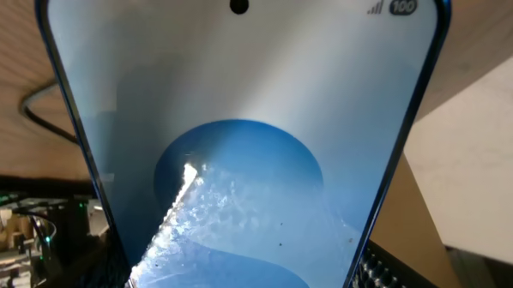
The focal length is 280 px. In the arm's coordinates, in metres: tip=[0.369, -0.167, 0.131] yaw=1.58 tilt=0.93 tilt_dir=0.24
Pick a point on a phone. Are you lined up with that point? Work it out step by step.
Phone: at (243, 99)
Spot straight below the gripper: (238, 253)
Error right in the image: about 0.012 m
Error up in the image: about 0.040 m
Image right, in the arm's axes = (cos(yaw), sin(yaw)) = (cos(1.58), sin(1.58)) = (-0.009, 1.000)
Image up, in the arm's axes = (-sin(yaw), cos(yaw)) = (-1.000, -0.009)
Move = error right * image right + error up * image up = 0.012 * (-0.009, 1.000) + 0.040 * (-1.000, -0.009) = (-0.040, 0.012) m
Goal = tip + move = (0.369, -0.167) + (-0.040, 0.012) = (0.329, -0.155) m
Length of the move = sqrt((-0.040)^2 + 0.012^2) = 0.042 m
Lined up (within 0.02 m)? 0.042 >= 0.02, so no
